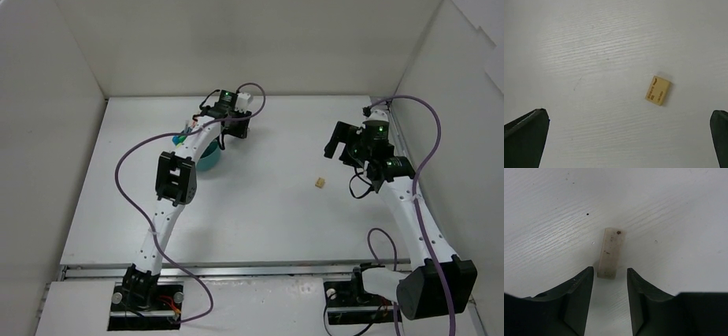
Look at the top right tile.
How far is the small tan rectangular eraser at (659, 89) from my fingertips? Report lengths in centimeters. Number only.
19.4
